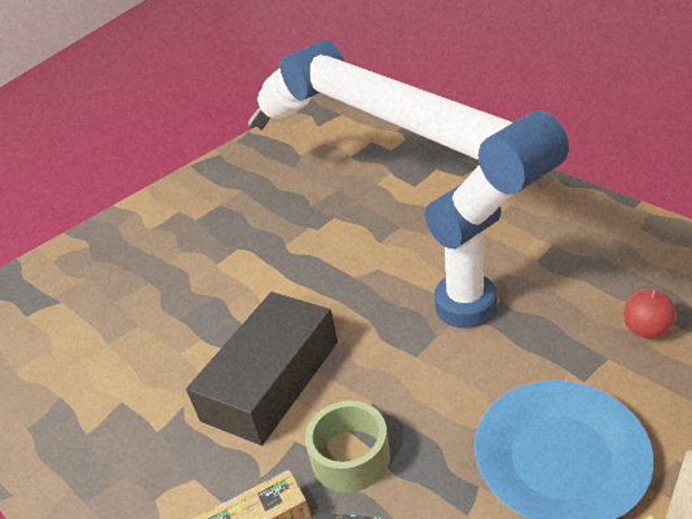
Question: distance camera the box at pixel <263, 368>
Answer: 87.7 centimeters

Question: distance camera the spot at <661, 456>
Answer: 77.6 centimeters

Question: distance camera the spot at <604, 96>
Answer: 268.8 centimeters

